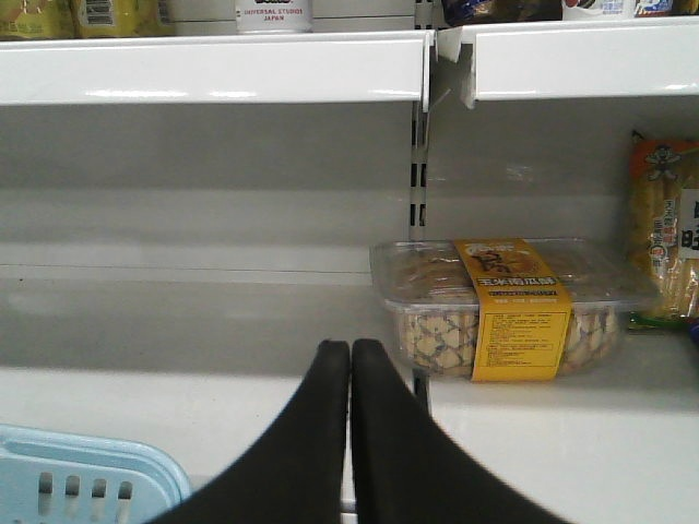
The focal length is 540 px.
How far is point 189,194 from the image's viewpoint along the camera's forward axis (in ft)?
2.192

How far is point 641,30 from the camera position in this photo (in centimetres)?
22.0

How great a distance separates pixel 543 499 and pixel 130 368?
0.386m

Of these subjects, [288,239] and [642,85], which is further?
[288,239]

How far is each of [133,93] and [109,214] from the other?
1.546 feet

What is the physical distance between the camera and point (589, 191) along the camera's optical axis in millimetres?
612

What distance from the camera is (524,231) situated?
63.8 cm

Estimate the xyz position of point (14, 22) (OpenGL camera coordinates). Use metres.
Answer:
(-0.262, 0.174, -0.422)

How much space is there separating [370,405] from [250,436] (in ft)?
1.238

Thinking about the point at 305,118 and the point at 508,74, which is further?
the point at 305,118

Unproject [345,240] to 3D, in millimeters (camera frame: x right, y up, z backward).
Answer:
(-5, 5, -669)

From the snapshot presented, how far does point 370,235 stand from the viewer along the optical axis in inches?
26.10

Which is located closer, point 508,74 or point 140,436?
point 508,74

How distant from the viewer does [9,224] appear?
0.712m

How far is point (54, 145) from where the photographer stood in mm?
663

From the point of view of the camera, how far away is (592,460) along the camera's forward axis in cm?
39.5

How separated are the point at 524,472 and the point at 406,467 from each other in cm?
36.4
